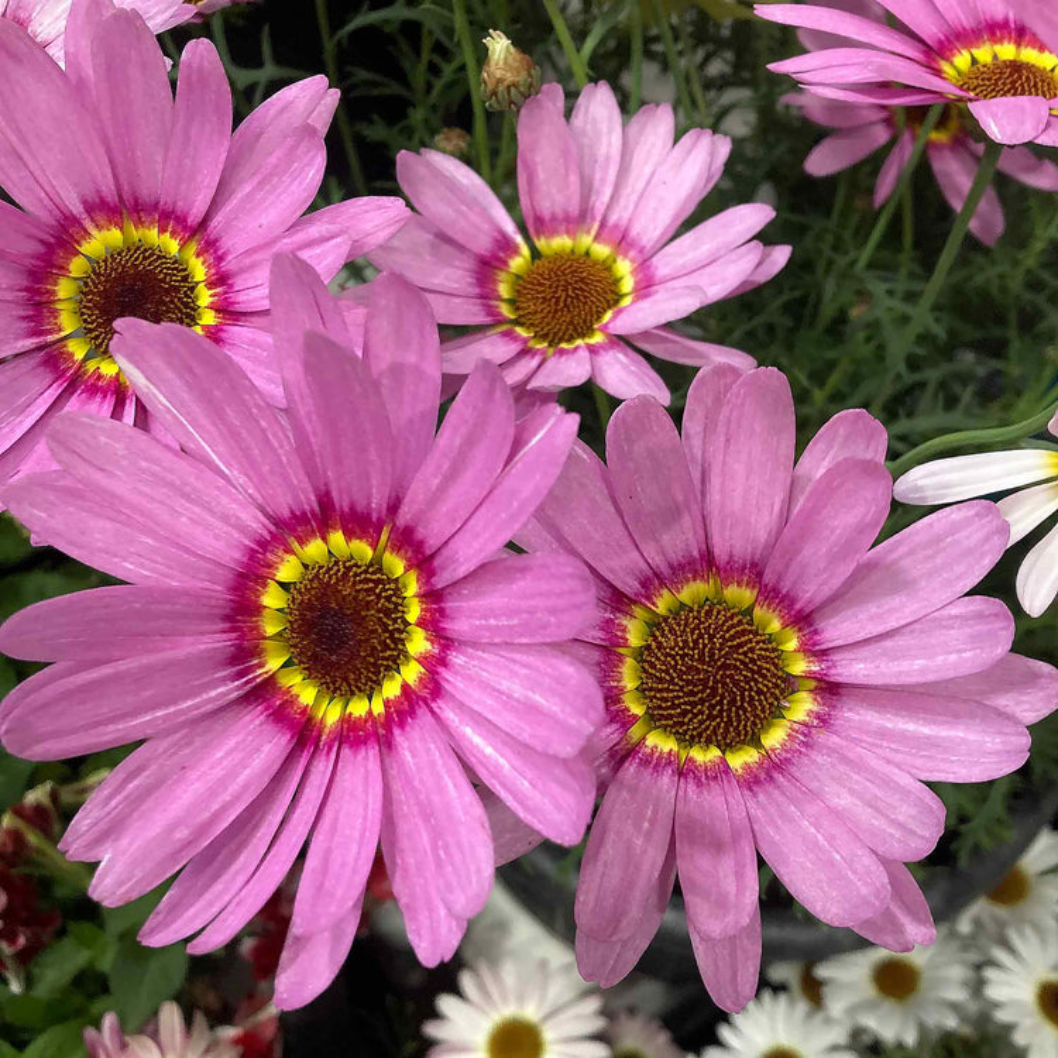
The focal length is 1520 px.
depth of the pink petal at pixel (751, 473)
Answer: 16.0 centimeters
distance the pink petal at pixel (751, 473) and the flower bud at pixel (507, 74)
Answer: 8.3 centimeters
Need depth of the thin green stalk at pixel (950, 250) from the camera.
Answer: 19.3 centimeters
